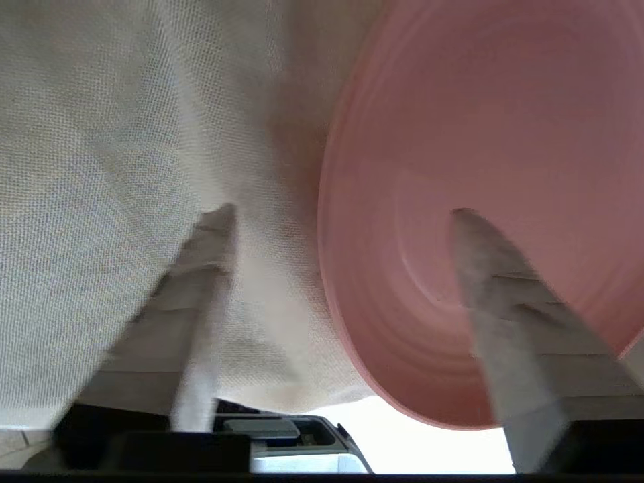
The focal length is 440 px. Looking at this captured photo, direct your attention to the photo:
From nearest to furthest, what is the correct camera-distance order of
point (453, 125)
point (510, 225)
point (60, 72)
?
point (60, 72)
point (453, 125)
point (510, 225)

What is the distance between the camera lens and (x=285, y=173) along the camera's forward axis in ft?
0.447

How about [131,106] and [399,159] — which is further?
[399,159]

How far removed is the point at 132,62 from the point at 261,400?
0.478 ft

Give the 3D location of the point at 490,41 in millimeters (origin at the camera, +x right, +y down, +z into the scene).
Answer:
(57, -67, 148)

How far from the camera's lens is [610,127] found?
190 mm

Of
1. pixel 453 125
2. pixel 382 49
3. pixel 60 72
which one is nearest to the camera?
pixel 60 72

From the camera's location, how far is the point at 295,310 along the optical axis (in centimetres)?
16.2

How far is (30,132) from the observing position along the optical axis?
0.357 feet

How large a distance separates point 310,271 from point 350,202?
2.8 centimetres

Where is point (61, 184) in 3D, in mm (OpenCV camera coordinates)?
(-72, -16, 117)

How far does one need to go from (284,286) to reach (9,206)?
86 millimetres

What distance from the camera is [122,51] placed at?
0.366ft

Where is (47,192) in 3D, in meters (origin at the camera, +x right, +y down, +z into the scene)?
(-0.075, -0.014, 0.116)

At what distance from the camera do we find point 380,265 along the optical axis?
0.165 m

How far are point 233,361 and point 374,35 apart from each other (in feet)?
0.419

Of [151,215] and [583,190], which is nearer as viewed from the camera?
[151,215]

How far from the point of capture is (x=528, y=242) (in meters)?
0.197

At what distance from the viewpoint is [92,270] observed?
131 millimetres

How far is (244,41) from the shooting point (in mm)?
119

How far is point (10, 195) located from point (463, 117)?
0.472 feet
